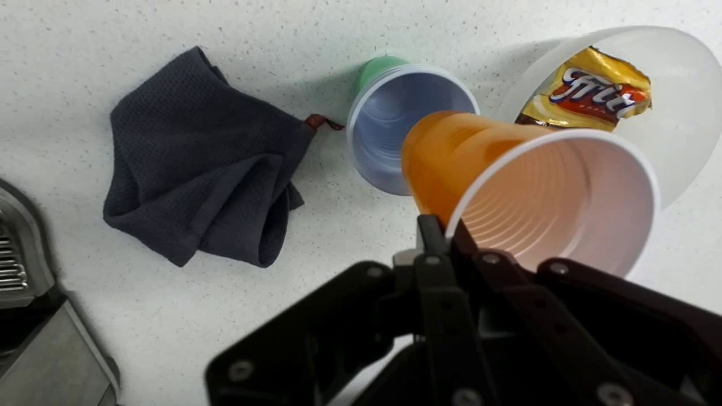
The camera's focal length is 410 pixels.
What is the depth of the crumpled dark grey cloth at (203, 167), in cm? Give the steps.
Real span ≈ 17.7 cm
Endpoints: (157, 252), (244, 93)
Apparent span = √((244 - 157)² + (252 - 93)²) = 181 px
Distance from the camera = focal length · real span / apparent span = 410 · 17.7 / 181 = 40.1 cm
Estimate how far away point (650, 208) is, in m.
0.17
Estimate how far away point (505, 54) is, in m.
0.39
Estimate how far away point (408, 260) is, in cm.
13.9
